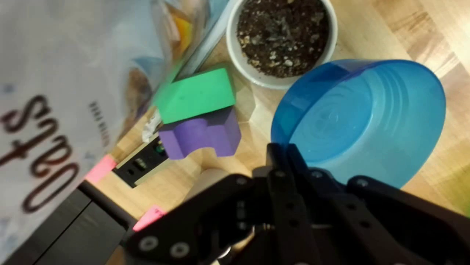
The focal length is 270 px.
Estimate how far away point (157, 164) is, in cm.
37.2
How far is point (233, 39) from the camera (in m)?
0.22
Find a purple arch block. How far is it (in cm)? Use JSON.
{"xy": [199, 134], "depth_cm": 28.4}
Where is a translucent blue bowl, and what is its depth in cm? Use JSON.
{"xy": [341, 117], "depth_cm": 20.4}
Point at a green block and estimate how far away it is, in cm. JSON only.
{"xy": [198, 95], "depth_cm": 25.5}
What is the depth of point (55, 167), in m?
0.11
